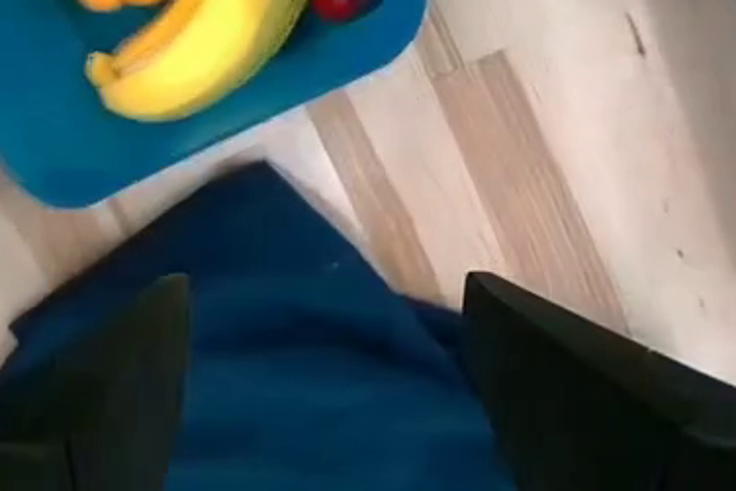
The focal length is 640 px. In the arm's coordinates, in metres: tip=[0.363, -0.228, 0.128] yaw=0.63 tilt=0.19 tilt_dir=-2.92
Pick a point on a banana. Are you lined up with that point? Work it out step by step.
Banana: pixel (216, 34)
Where the gripper would land: (365, 144)
Error right in the image ≈ -0.046 m
Error up in the image ≈ 0.041 m
Image right, in the arm's axes = (cos(yaw), sin(yaw)) = (cos(0.63), sin(0.63)) = (0.808, 0.589)
Image up, in the arm's axes = (-sin(yaw), cos(yaw)) = (-0.589, 0.808)
Move = error right × image right + error up × image up = -0.046 × (0.808, 0.589) + 0.041 × (-0.589, 0.808) = (-0.061, 0.006) m
New position = tip + move = (0.363, -0.228) + (-0.061, 0.006) = (0.302, -0.222) m
Length of the move = √((-0.061)² + 0.006²) = 0.061 m
Lined up (within 0.02 m)? 0.061 ≥ 0.02, so no
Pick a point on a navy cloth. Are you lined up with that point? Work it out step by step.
Navy cloth: pixel (333, 446)
Where the gripper would land: (365, 144)
Error right in the image ≈ -0.007 m
Error up in the image ≈ -0.129 m
Image right, in the arm's axes = (cos(yaw), sin(yaw)) = (cos(0.63), sin(0.63)) = (0.808, 0.589)
Image up, in the arm's axes = (-sin(yaw), cos(yaw)) = (-0.589, 0.808)
Move = error right × image right + error up × image up = -0.007 × (0.808, 0.589) + (-0.129) × (-0.589, 0.808) = (0.070, -0.108) m
New position = tip + move = (0.363, -0.228) + (0.070, -0.108) = (0.433, -0.336) m
Length of the move = √(0.070² + (-0.108)²) = 0.129 m
Lined up (within 0.02 m)? 0.129 ≥ 0.02, so no
